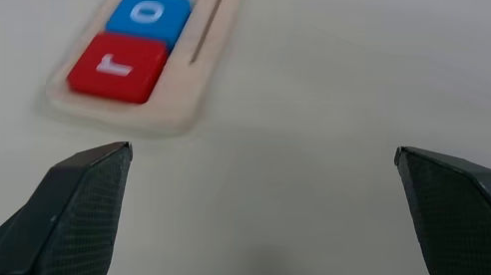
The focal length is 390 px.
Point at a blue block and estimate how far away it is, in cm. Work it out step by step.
Position in the image: (154, 15)
Endpoints: (118, 4), (184, 25)
Span in pixels = sqrt((184 - 118)**2 + (25 - 4)**2) = 69 px
Physical span ~ 3.4 cm
Distance = focal length * physical span / span in pixels = 390 * 3.4 / 69 = 19.2 cm
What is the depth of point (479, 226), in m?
0.069
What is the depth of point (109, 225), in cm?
8.5
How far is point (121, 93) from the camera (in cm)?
16.0
